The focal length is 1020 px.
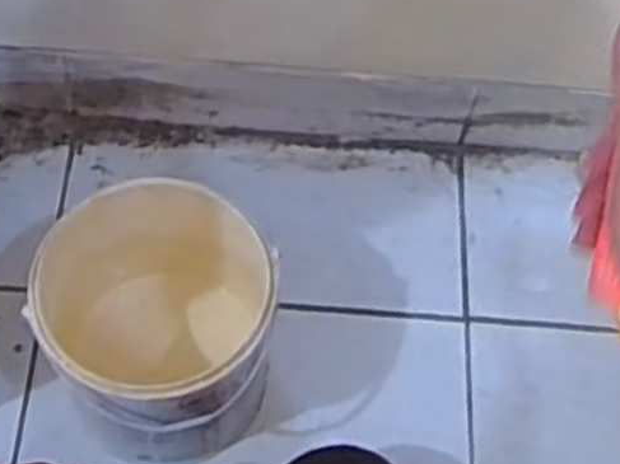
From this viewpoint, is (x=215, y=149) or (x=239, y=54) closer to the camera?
(x=239, y=54)

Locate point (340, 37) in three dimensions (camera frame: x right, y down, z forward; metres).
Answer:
(0.028, -0.182, 0.953)

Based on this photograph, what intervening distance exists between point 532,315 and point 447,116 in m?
0.222

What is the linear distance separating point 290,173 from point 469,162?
0.625 feet

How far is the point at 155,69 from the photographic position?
100.4cm

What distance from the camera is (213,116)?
1.059 meters

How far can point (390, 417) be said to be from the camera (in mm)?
927

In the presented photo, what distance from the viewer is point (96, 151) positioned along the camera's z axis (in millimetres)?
1056

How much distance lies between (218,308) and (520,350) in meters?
0.285

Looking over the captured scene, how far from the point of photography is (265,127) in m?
1.062

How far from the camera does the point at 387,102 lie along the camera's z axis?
3.410 ft

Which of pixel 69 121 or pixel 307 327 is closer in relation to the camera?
pixel 307 327

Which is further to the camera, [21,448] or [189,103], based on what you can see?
[189,103]

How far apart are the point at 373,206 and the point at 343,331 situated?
150 millimetres

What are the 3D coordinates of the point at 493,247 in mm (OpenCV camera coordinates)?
(184, 15, 1030)

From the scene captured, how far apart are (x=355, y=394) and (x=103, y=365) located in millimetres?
232

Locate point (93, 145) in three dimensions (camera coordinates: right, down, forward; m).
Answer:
(-0.226, -0.091, 1.059)

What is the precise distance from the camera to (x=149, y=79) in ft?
3.335

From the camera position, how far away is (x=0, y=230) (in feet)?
3.269

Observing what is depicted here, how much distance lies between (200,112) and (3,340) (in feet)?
1.007

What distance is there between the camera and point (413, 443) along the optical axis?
91.4 cm
